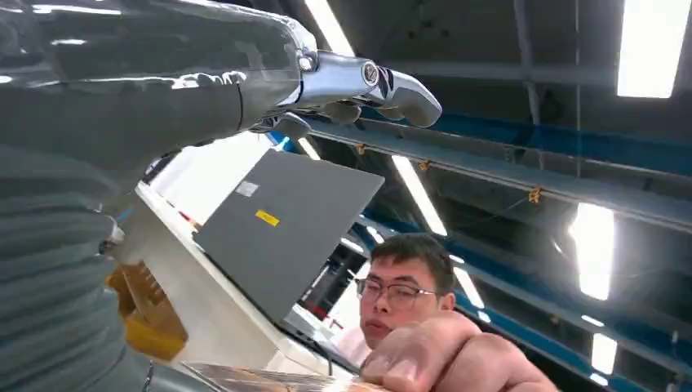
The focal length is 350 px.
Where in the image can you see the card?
(268, 379)

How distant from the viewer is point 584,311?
3386 mm

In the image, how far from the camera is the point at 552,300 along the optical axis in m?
3.563

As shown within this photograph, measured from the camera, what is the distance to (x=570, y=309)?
343.8 centimetres

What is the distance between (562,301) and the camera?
3.521 m
